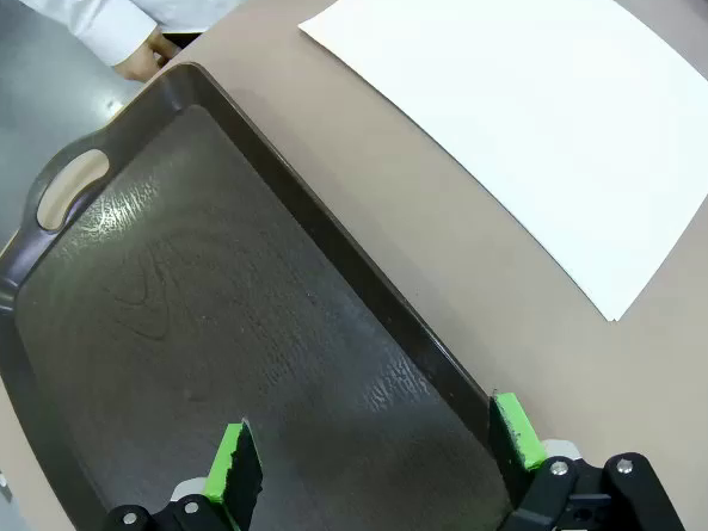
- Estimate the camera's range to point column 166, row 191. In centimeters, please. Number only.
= 27.9
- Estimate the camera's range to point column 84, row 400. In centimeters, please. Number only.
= 26.2
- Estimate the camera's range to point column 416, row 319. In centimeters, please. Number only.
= 22.1
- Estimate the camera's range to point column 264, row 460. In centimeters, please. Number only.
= 23.6
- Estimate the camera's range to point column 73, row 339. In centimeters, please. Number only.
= 27.2
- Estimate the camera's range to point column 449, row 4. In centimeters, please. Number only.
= 27.5
